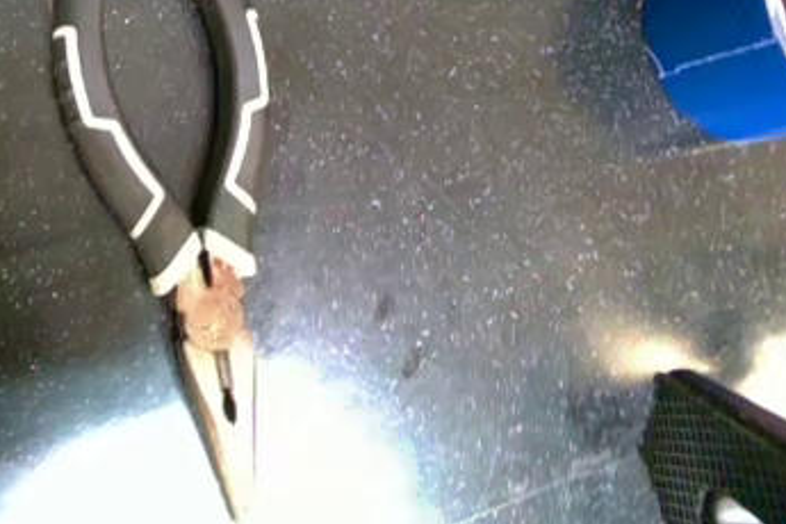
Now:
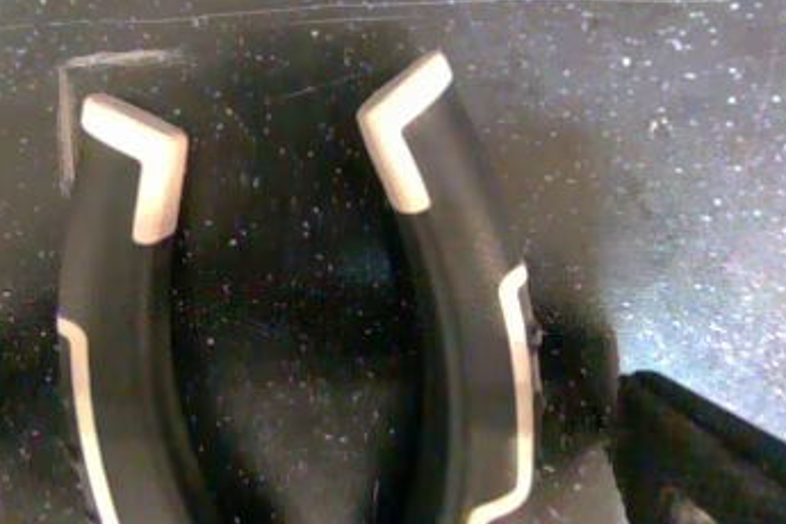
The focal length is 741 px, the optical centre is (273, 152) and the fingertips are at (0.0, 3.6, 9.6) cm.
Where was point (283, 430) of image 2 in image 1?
[153, 113]
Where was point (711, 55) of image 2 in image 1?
out of view
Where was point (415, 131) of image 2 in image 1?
out of view
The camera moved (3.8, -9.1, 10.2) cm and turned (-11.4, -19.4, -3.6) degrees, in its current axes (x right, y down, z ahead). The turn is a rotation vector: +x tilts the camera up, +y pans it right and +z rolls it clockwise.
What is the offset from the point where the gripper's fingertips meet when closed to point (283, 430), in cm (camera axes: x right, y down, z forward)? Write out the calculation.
Match in image 1: (153, 113)
Lens distortion: small
Without the rotation = (153, 113) rotated by (11.4, 19.4, 3.6) degrees = (415, -40)
Disparity in y = -40 - 430 = -470 px
Pixels from centre = -40 - 152 = -192 px
Depth = (focal length * move down - pixels from centre * move ahead) / disparity = (741 * (-9.1) - (-192) * 10.2) / (-470) = (-6743.1 - (-1958.4)) / (-470) = -4784.7 / (-470) = 10.2 cm
Right of the camera = (x - centre x) * depth / focal length = (283 - 273) * 10.2 / 741 = 0.1 cm
Down from the camera = (y - centre y) * depth / focal length = (430 - 152) * 10.2 / 741 = 3.8 cm
Offset = (right, down, depth) - fingertips = (0.1, 3.8, 10.2) - (0.0, 3.6, 9.6) = (0.1, 0.2, 0.6) cm
If I closed now, would that point be between the fingertips? yes
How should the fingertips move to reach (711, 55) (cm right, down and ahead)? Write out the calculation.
Match in image 1: out of view, so can't triangulate
Depth ≈ 9.7 cm
Right of the camera = (x - centre x) * depth / focal length = (711 - 273) * 9.7 / 741 = 5.7 cm
Down from the camera = (y - centre y) * depth / focal length = (55 - 152) * 9.7 / 741 = -1.3 cm
Offset = (right, down, depth) - fingertips = (5.7, -1.3, 9.7) - (0.0, 3.6, 9.6) = (5.7, -4.9, 0.1) cm
If I closed now, would that point be between the fingertips? no
